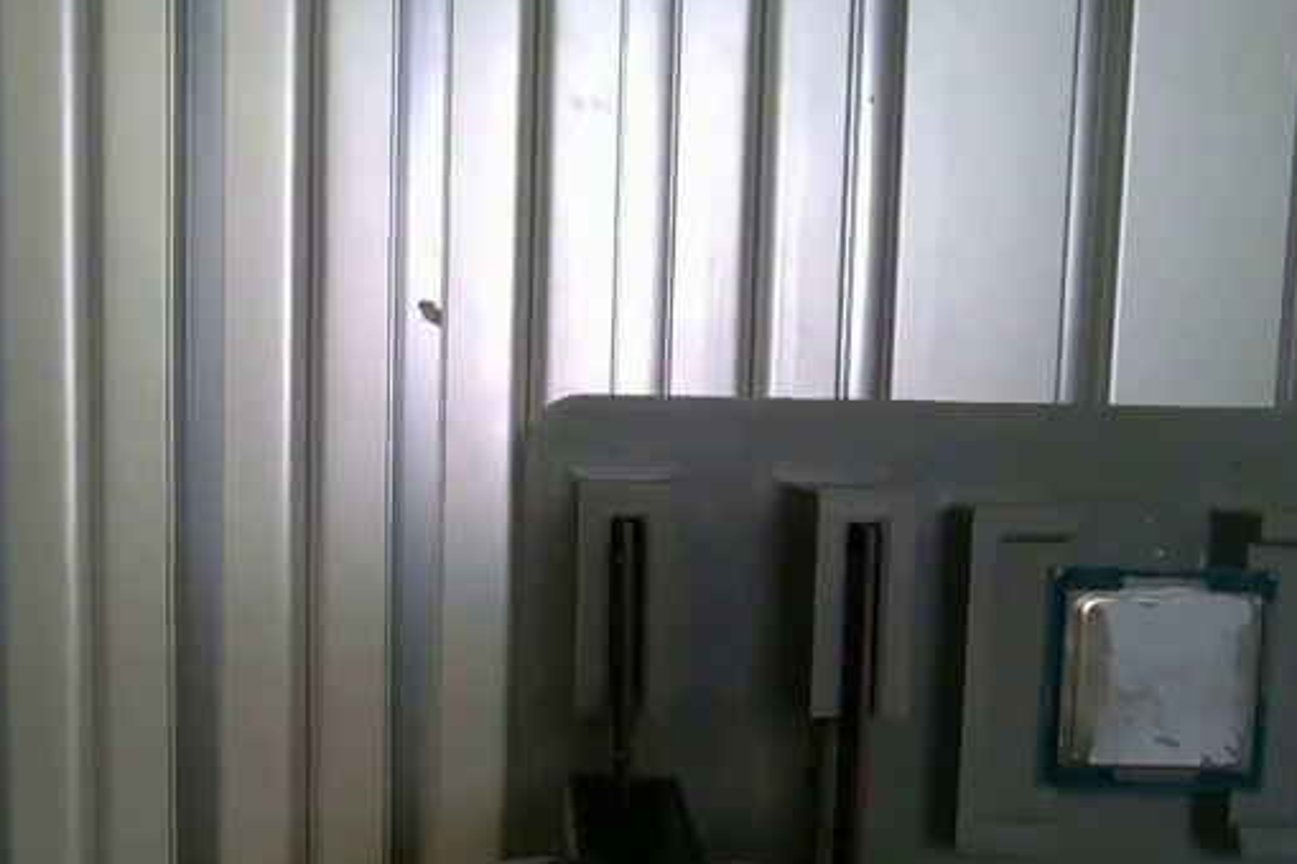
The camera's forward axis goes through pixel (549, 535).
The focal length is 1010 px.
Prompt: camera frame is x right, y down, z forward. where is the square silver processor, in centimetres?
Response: (10.0, 2.0, 16.2)

